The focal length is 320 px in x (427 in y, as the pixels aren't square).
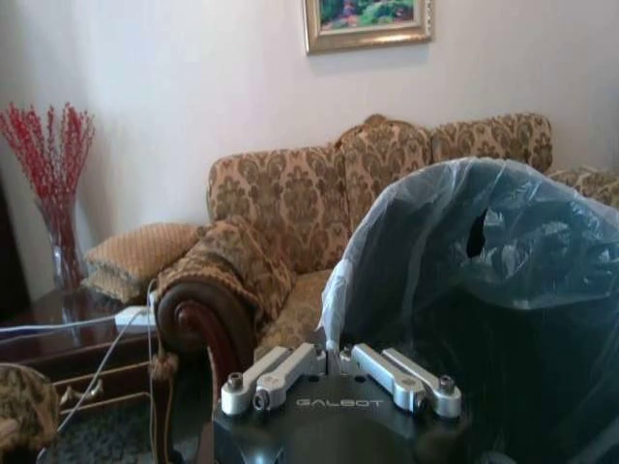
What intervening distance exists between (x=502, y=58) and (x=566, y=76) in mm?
505

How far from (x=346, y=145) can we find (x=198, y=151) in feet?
2.96

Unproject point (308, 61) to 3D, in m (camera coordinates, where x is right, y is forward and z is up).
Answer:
(-0.031, 1.955, 0.811)

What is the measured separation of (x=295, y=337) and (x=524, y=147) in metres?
1.63

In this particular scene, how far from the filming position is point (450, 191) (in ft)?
0.91

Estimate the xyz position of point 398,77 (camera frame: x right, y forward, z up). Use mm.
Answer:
(560, 2044, 769)

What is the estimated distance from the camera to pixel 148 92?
1850 mm

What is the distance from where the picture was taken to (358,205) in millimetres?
1765

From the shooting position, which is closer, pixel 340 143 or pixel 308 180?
pixel 308 180

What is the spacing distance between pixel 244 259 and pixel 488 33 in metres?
1.98

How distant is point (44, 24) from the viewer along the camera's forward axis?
1.73m

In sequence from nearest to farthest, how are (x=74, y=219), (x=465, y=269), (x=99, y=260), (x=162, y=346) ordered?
1. (x=465, y=269)
2. (x=162, y=346)
3. (x=99, y=260)
4. (x=74, y=219)

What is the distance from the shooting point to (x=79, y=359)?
3.891 feet

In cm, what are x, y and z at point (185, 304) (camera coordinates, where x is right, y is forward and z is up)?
(-45.2, 111.0, -18.3)

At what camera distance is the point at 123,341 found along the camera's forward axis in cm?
119.7

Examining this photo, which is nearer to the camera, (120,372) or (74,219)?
(120,372)

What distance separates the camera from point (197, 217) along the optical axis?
77.61 inches

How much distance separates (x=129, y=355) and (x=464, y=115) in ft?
7.19

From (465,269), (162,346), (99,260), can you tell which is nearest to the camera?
(465,269)

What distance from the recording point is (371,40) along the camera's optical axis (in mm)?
1979

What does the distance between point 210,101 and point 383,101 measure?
109.1cm

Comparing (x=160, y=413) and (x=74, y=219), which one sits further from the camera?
(x=74, y=219)

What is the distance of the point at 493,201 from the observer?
27.8 cm
